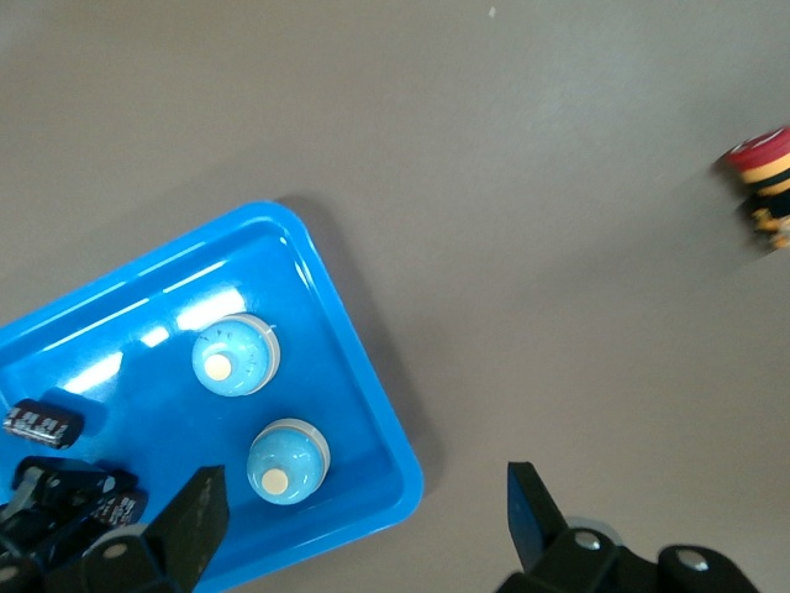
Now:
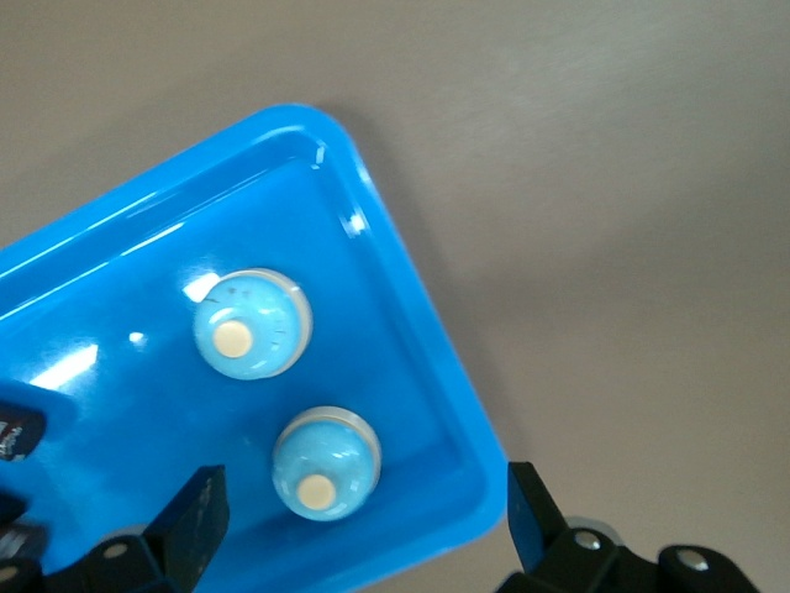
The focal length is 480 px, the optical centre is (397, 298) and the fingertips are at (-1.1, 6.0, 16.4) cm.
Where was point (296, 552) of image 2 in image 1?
[265, 530]
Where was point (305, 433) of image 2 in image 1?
[271, 437]
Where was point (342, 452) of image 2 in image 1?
[297, 453]
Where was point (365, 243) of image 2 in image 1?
[317, 300]
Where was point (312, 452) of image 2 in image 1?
[275, 452]
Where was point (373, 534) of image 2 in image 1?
[322, 517]
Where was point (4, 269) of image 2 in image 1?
[59, 311]
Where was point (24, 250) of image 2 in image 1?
[75, 297]
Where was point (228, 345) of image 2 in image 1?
[215, 371]
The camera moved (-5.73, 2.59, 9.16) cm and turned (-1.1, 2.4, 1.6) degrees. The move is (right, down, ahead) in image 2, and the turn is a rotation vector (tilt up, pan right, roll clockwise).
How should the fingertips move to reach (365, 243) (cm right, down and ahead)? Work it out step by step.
Match in image 1: (317, 300)
Lens distortion: small
Corrected for the turn = (317, 300) rotated by (1.1, -2.4, -1.6) degrees = (296, 293)
Disparity in x = 296 − 365 = -69 px
Pixels from centre = 296 − 397 = -101 px
Depth = (focal length × move right − pixels from centre × move ahead) ÷ disparity = (480 × (-5.73) − (-101) × 9.16) ÷ (-69) = (-2750.4 − (-925.16)) ÷ (-69) = -1825.24 ÷ (-69) = 26.5 cm
Right of the camera = (x − centre x) × depth ÷ focal length = (365 − 397) × 26.5 ÷ 480 = -1.8 cm
Down from the camera = (y − centre y) × depth ÷ focal length = (243 − 298) × 26.5 ÷ 480 = -3.0 cm
From the fingertips = (right, down, depth) − fingertips = (-1.8, -3.0, 26.5) − (-1.1, 6.0, 16.4) = (-0.7, -9.0, 10.1) cm
Between the fingers? no
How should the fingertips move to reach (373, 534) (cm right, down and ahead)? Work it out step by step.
Match in image 1: (322, 517)
Lens distortion: small
Corrected for the turn = (322, 517) rotated by (1.1, -2.4, -1.6) degrees = (308, 510)
Disparity in x = 308 − 373 = -65 px
Pixels from centre = 308 − 397 = -89 px
Depth = (focal length × move right − pixels from centre × move ahead) ÷ disparity = (480 × (-5.73) − (-89) × 9.16) ÷ (-65) = (-2750.4 − (-815.24)) ÷ (-65) = -1935.16 ÷ (-65) = 29.8 cm
Right of the camera = (x − centre x) × depth ÷ focal length = (373 − 397) × 29.8 ÷ 480 = -1.5 cm
Down from the camera = (y − centre y) × depth ÷ focal length = (534 − 298) × 29.8 ÷ 480 = 14.7 cm
From the fingertips = (right, down, depth) − fingertips = (-1.5, 14.7, 29.8) − (-1.1, 6.0, 16.4) = (-0.4, 8.7, 13.4) cm
Between the fingers? no
